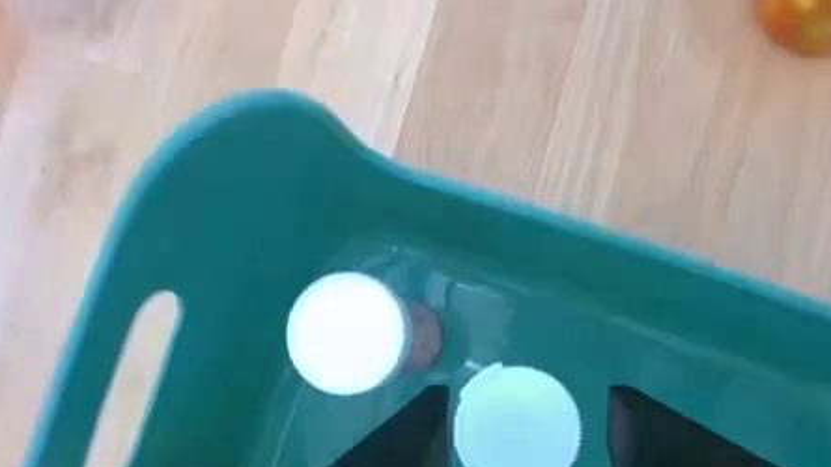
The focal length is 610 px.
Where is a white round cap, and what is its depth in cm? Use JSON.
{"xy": [346, 324], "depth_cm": 12.8}
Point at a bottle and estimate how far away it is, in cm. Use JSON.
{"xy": [822, 6], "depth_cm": 16.3}
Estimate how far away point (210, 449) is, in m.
0.17
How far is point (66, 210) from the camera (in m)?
0.21
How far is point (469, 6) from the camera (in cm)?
19.4
